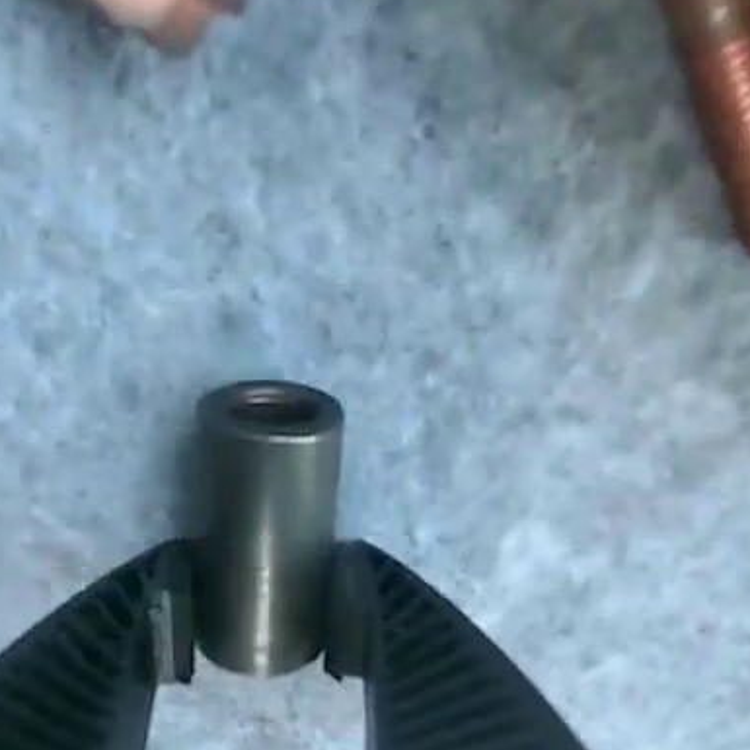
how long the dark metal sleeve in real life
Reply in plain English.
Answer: In the real world, the longest dimension of the dark metal sleeve is about 0.037 meters.
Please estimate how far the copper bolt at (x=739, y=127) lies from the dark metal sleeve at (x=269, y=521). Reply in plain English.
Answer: Between the copper bolt and the dark metal sleeve, the distance is 0.066 meters.
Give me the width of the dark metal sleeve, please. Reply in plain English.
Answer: The true width of the dark metal sleeve is 0.016 meters.
